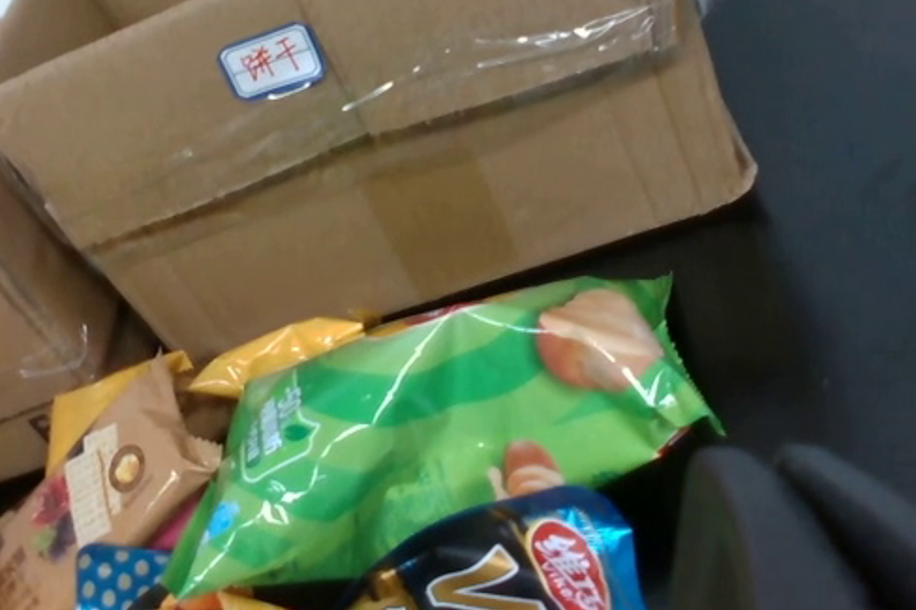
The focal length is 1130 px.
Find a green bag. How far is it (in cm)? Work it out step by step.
Location: (447, 428)
Edge pixels: (194, 520), (668, 337)
Apparent size = √((668 - 194)² + (520 - 337)²) = 508 px
True size ≈ 17.2 cm
Depth = focal length × true size / apparent size = 1130 × 17.2 / 508 = 38.3 cm
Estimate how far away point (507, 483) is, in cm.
37.2
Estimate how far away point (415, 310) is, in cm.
52.9
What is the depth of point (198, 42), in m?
0.445
